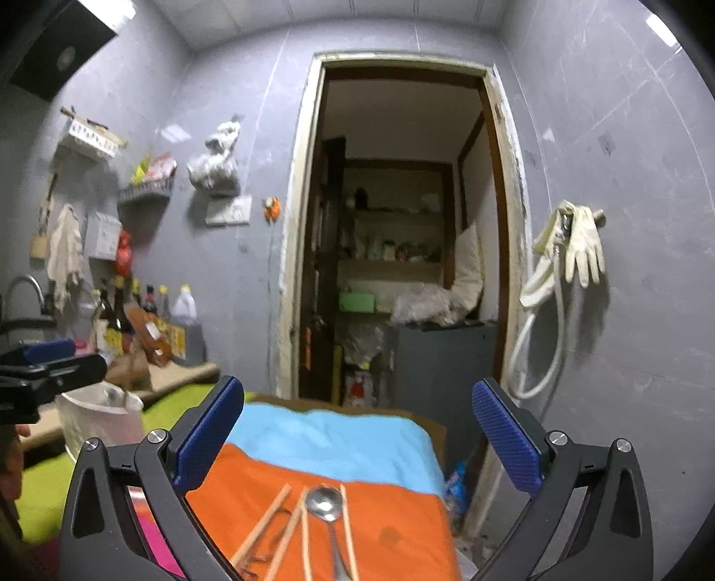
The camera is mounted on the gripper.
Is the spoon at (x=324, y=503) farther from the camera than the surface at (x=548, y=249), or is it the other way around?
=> The surface at (x=548, y=249)
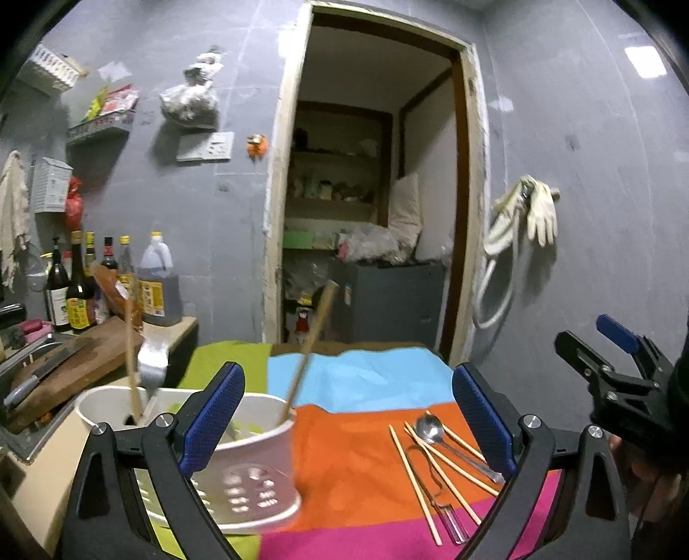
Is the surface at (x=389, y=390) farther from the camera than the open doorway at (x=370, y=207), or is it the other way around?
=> The open doorway at (x=370, y=207)
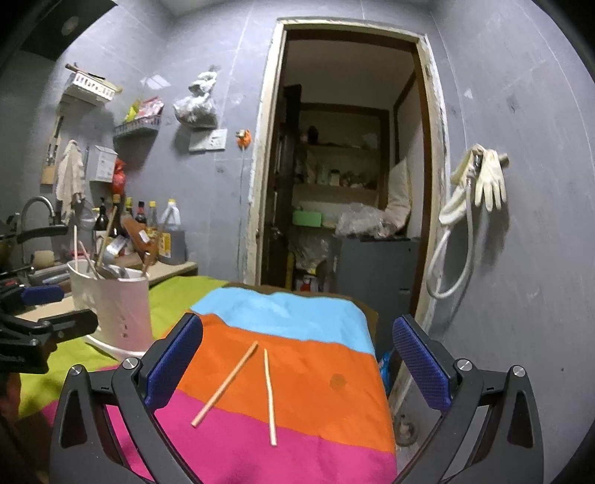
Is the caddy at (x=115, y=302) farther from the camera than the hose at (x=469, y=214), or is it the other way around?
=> The hose
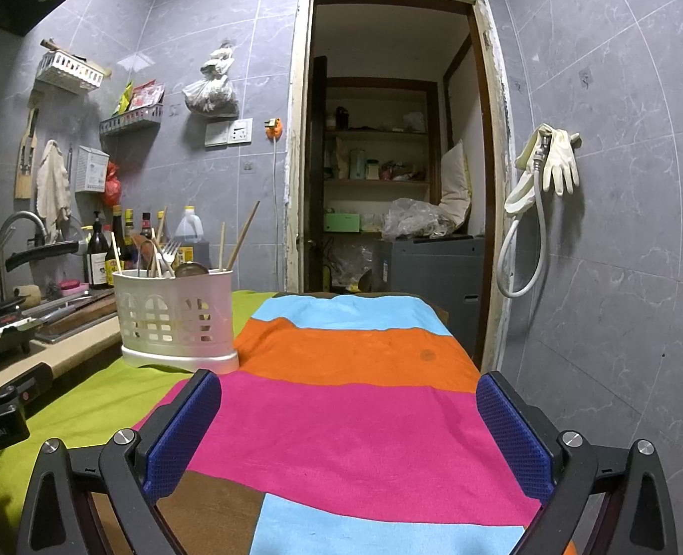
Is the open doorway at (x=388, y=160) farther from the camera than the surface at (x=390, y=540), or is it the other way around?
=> The open doorway at (x=388, y=160)
